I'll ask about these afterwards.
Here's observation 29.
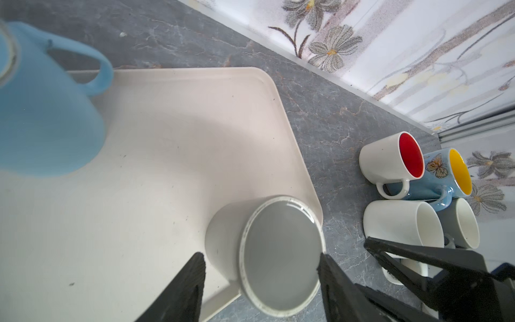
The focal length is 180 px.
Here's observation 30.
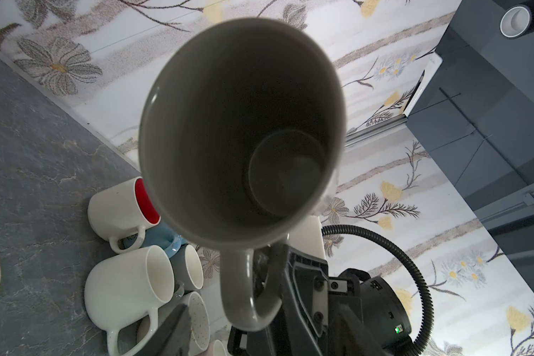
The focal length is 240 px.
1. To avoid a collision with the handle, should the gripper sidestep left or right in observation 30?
right
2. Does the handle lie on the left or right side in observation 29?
right
